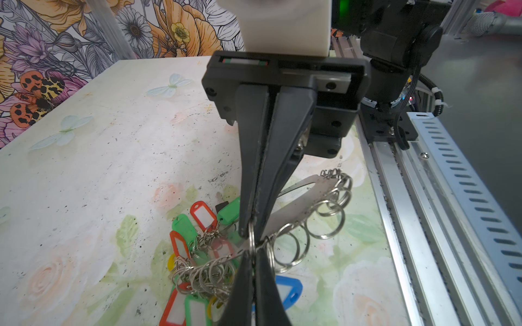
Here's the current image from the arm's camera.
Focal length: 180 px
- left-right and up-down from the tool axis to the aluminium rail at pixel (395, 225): Right: 17 centimeters, then down: 8 centimeters.
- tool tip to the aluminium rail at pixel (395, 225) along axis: 9 centimeters.
